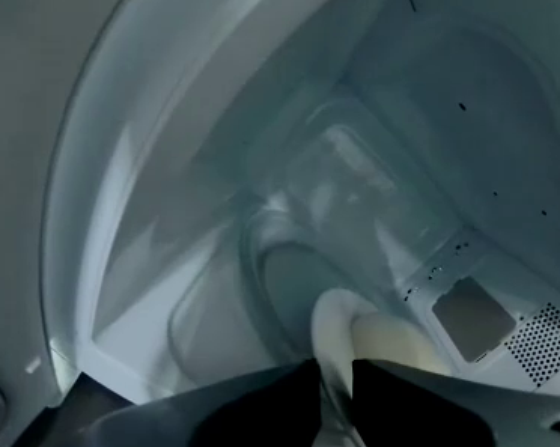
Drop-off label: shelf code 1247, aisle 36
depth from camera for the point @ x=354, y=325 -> Estimated at 0.121 m.
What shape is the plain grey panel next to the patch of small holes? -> It is roughly square, with rounded corners.
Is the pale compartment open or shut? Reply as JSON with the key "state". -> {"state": "open"}
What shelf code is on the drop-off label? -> The shelf code is 1247.
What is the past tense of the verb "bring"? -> Brought
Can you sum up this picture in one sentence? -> Black gripper fingers are at a smooth, white object with a curved edge, in front of a pale, bluish compartment that has a grey square panel and a patch of small holes on its inside wall.
